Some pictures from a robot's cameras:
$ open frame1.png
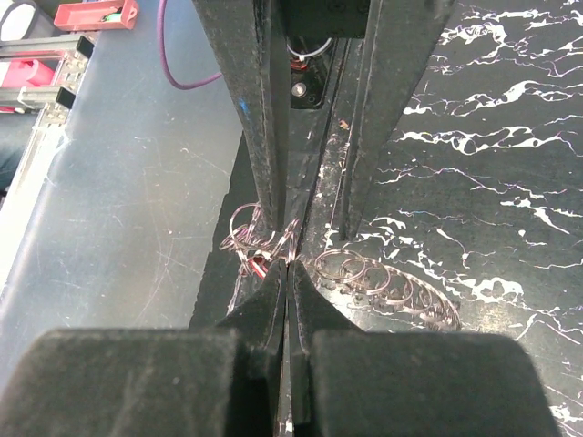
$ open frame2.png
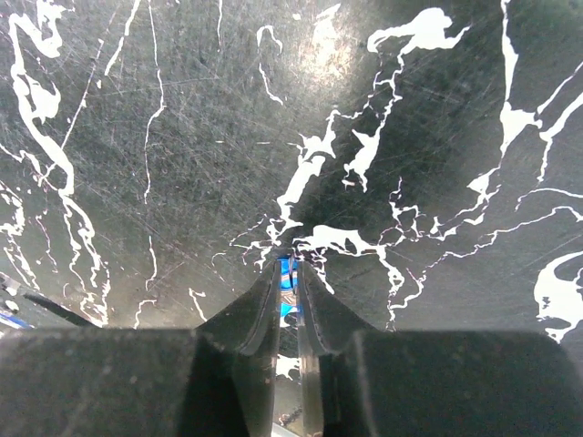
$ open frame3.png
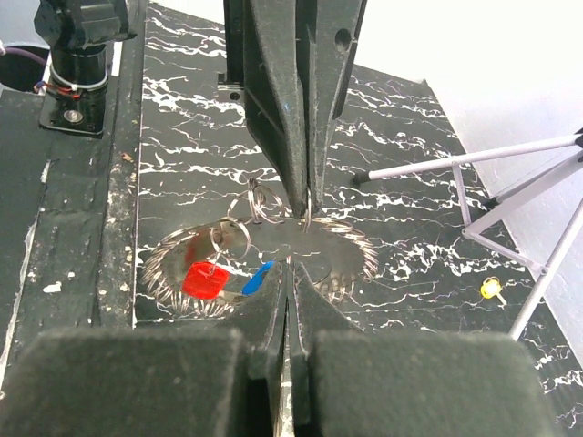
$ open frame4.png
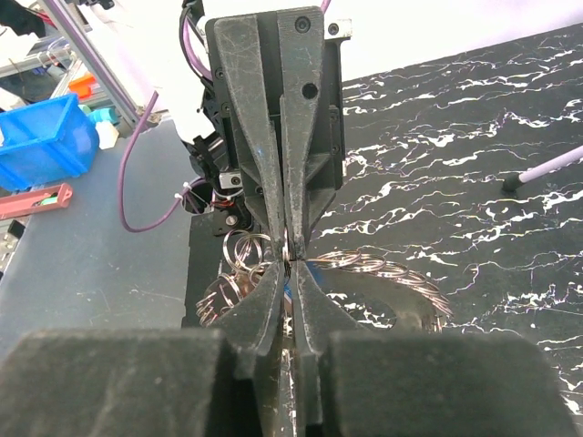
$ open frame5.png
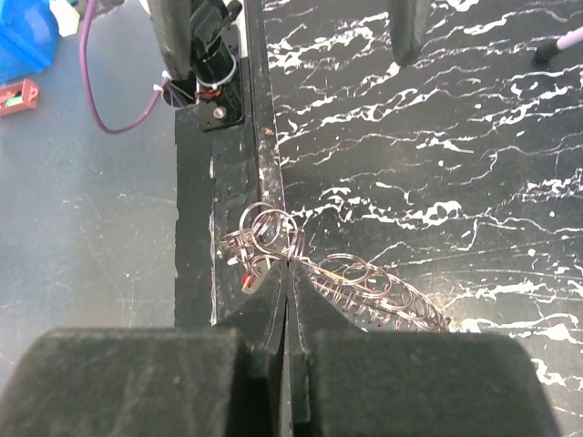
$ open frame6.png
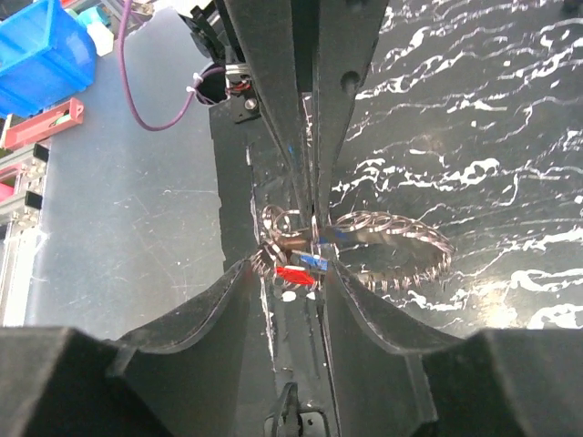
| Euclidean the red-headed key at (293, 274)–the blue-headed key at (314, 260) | 1.4 centimeters |
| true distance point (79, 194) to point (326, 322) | 51.1 centimeters |
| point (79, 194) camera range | 64.3 centimeters |
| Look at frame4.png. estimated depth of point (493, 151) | 56.1 centimeters |
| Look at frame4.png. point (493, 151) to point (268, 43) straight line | 50.7 centimeters |
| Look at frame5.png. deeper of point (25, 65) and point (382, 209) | Point (25, 65) |
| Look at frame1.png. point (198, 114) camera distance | 54.1 centimeters |
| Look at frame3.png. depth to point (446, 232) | 64.3 centimeters |
